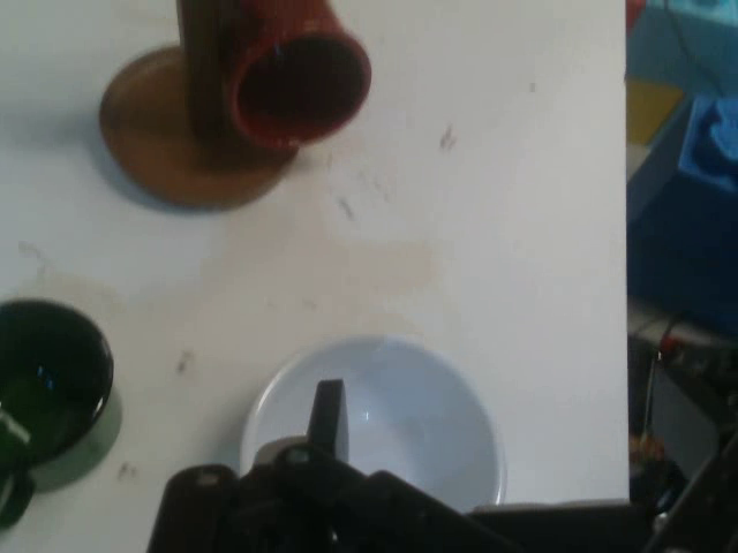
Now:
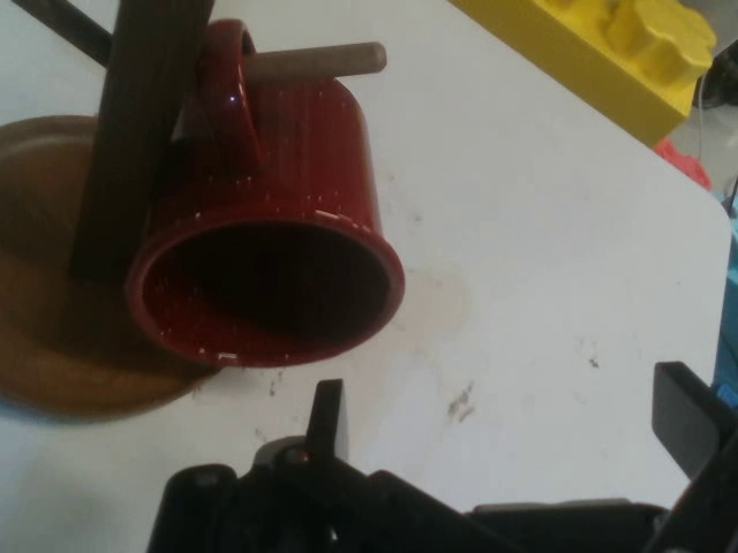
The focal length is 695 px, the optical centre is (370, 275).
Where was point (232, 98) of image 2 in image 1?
out of view
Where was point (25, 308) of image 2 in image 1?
[179, 156]
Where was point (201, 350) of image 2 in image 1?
[279, 142]
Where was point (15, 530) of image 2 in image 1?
[223, 261]
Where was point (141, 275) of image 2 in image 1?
[234, 100]
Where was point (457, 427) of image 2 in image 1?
[448, 155]
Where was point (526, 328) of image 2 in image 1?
[479, 83]
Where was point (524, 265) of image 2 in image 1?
[468, 44]
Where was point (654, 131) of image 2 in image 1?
out of view
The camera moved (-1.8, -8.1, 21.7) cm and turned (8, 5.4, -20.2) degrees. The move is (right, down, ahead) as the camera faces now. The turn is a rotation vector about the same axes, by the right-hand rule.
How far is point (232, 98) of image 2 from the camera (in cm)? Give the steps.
Same point in image 1: out of view, so can't triangulate
Depth ≈ 21.1 cm
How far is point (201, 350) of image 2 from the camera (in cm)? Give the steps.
Same point in image 1: (279, 142)
Lens distortion: small
Corrected for the turn = (279, 142) rotated by (-8, -5.4, 20.2) degrees = (250, 203)
Disparity in y = 203 − 350 = -147 px
Pixels from centre = 203 − 275 = -72 px
Depth = (focal length × move down − pixels from centre × move ahead) / disparity = (695 × (-8.1) − (-72) × 21.7) / (-147) = (-5629.5 − (-1562.4)) / (-147) = -4067.1 / (-147) = 27.7 cm
